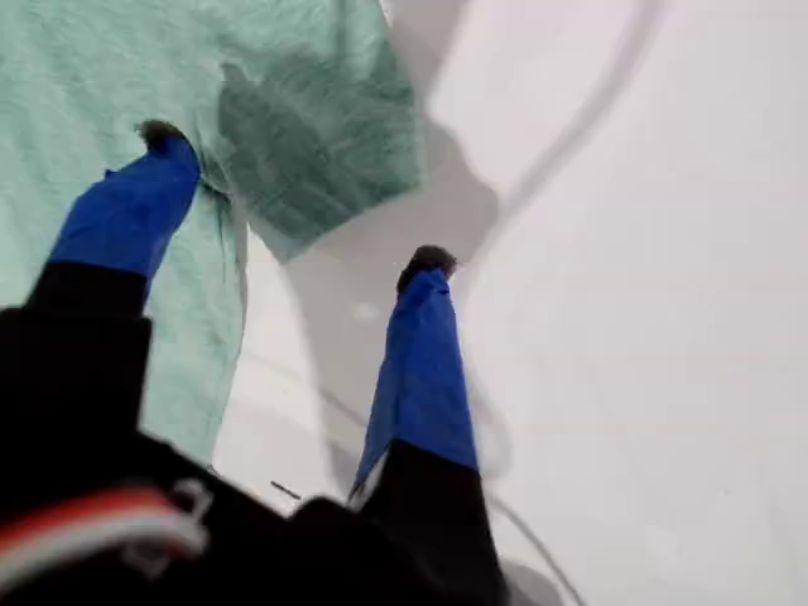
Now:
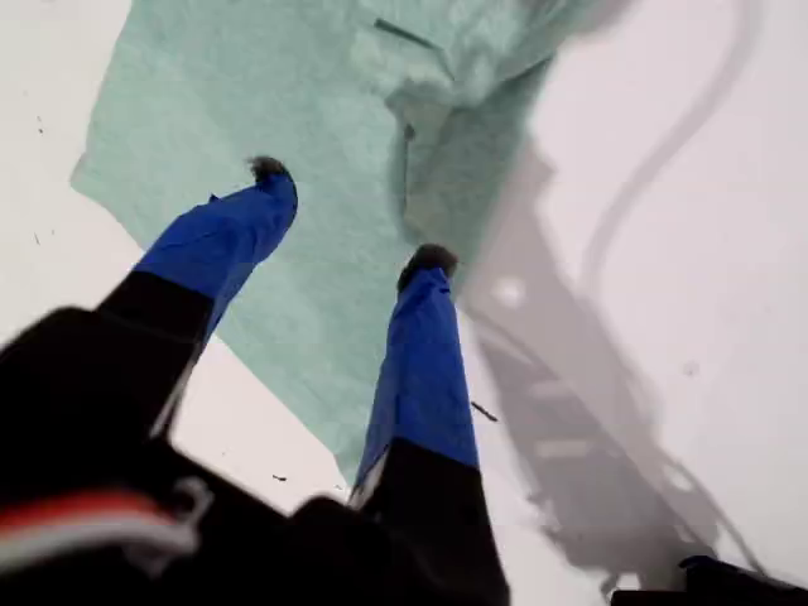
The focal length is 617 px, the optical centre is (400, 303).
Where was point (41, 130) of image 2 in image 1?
out of view
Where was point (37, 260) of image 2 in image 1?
out of view
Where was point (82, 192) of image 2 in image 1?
out of view
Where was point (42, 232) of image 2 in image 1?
out of view
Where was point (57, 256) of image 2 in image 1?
out of view
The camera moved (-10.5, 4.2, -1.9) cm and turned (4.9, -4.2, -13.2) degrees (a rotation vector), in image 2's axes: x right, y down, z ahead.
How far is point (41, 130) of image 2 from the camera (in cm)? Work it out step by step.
Match in image 1: out of view, so can't triangulate
Depth ≈ 39.7 cm
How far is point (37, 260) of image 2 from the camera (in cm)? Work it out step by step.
Match in image 1: out of view, so can't triangulate
Depth ≈ 43.7 cm
